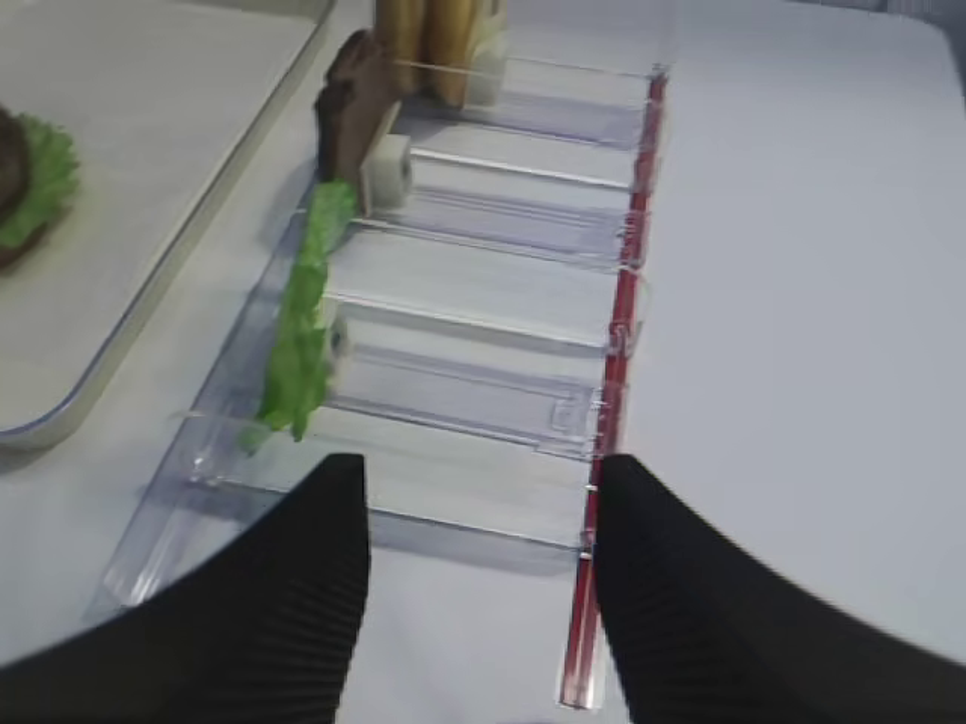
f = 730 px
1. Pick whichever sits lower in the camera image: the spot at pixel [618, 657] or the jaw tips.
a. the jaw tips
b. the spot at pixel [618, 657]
b
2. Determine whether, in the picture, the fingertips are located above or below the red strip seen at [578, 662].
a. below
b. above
b
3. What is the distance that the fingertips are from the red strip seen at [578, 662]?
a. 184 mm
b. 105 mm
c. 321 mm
a
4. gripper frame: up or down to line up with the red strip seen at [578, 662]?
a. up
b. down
b
